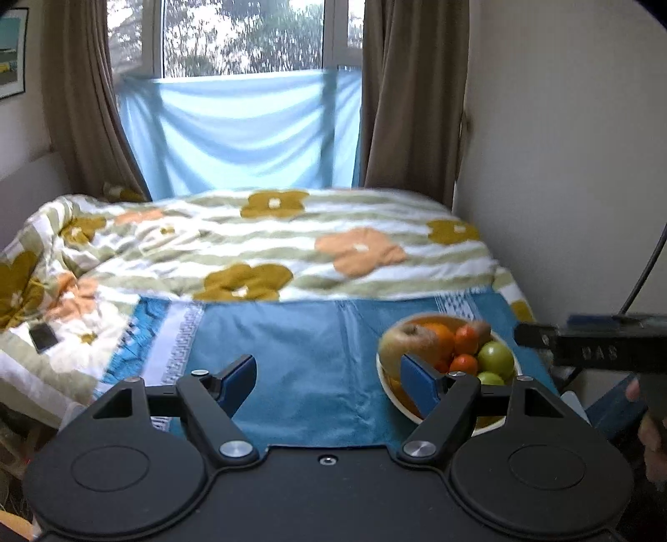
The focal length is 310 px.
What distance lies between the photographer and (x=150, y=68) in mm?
1121

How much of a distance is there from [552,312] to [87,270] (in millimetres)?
1654

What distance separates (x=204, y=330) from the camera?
0.445 meters

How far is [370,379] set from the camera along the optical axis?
1.262 feet

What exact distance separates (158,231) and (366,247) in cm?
77.3

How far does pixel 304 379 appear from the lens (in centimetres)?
38.7

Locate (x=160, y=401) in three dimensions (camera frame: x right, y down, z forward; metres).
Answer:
(-0.056, 0.037, 0.088)

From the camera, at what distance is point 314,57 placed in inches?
49.86

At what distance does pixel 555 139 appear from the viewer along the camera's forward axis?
74.5 centimetres

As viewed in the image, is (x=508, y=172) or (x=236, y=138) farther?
(x=236, y=138)

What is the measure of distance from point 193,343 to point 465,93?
1571 mm

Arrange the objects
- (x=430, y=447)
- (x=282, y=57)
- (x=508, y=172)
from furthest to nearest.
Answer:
1. (x=282, y=57)
2. (x=508, y=172)
3. (x=430, y=447)

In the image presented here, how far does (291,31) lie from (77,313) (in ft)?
5.100

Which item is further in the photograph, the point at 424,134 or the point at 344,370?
the point at 424,134

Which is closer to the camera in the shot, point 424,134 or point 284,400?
point 284,400

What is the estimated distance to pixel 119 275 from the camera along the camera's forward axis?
871 mm

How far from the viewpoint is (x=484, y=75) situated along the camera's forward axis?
1.015 metres

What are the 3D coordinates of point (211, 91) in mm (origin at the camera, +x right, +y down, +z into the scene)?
(-600, -1016, 1277)

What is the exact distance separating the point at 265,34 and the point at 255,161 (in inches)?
28.28

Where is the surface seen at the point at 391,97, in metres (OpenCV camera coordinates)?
(0.297, -0.901, 1.236)

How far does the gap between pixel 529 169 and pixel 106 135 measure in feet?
6.530

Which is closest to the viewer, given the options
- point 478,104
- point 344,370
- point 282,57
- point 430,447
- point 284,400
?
point 430,447

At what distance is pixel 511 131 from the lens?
3.149 ft
